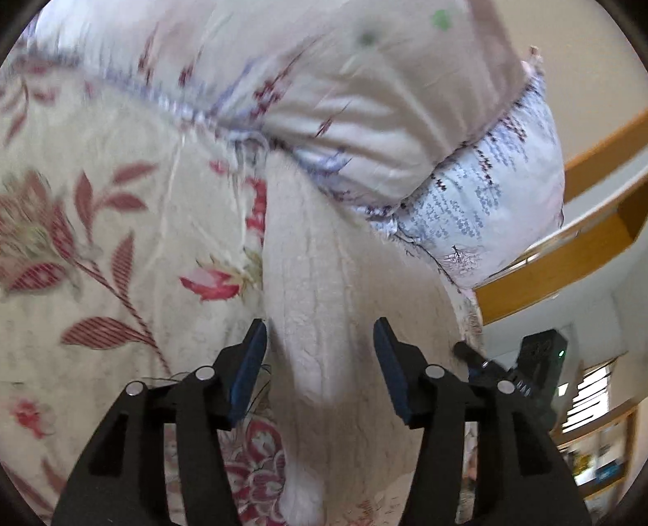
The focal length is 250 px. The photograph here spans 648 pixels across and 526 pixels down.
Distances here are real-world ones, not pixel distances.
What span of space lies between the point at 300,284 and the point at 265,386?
60 mm

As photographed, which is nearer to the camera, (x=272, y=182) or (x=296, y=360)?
(x=296, y=360)

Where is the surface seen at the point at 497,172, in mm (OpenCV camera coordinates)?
(270, -140, 308)

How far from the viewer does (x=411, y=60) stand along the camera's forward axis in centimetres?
14.2

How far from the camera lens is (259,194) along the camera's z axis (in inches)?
7.58

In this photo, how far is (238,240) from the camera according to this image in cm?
16.1

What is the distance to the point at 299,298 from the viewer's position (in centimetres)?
13.2

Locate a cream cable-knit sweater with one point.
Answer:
(319, 323)

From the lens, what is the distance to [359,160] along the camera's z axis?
0.224 m

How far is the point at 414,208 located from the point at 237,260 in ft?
0.931

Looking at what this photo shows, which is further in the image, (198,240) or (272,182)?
(272,182)

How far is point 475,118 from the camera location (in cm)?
23.3

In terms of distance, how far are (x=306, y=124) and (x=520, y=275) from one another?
191.0 cm

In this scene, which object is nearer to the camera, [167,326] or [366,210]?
[167,326]

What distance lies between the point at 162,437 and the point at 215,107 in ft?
0.691

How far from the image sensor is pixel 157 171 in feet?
0.434

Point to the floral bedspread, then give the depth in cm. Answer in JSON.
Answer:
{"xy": [118, 241], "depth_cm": 10.0}

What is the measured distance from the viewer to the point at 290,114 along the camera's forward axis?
171 millimetres

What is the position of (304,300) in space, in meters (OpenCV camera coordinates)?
(-0.010, 0.020, 0.131)

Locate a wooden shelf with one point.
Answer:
(569, 258)
